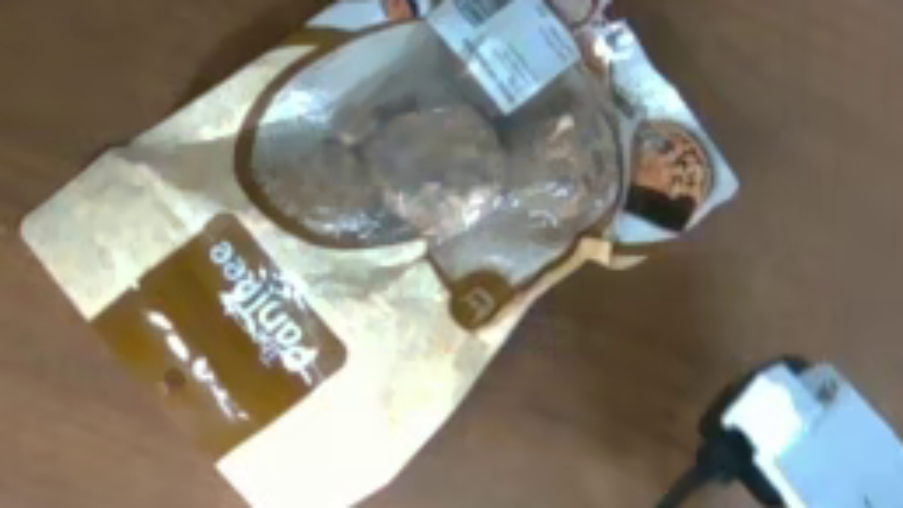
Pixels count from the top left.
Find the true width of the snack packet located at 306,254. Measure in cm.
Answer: 13.8cm
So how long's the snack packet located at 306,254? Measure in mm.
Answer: 222mm
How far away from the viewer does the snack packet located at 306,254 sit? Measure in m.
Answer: 0.408m
